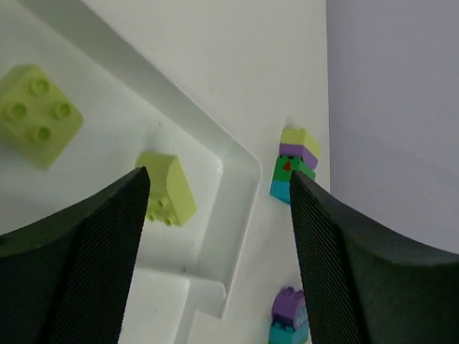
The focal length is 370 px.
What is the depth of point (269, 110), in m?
0.44
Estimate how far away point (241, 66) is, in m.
0.38
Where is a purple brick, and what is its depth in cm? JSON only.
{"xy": [286, 150], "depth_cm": 46.2}
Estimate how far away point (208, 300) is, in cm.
29.9
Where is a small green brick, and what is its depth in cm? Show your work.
Location: (24, 107)
Endpoints: (7, 141), (55, 84)
Size in the image = sqrt((55 - 7)^2 + (141 - 84)^2) = 75 px
Physical size ≈ 3.5 cm
Depth = focal length * physical size / size in the image = 370 * 3.5 / 75 = 17.3 cm
